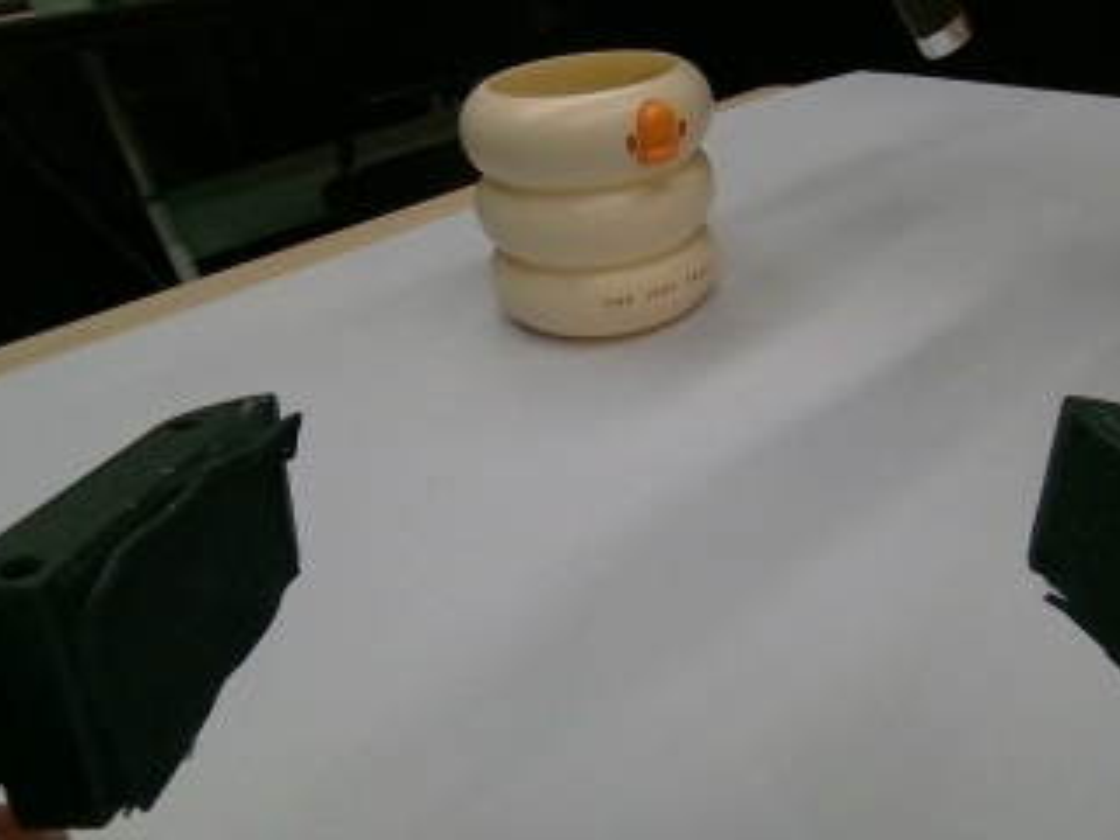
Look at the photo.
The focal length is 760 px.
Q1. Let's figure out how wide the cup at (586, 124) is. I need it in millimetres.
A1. Looks like 96 millimetres.

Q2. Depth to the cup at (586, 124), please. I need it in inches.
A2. That's 10.8 inches.

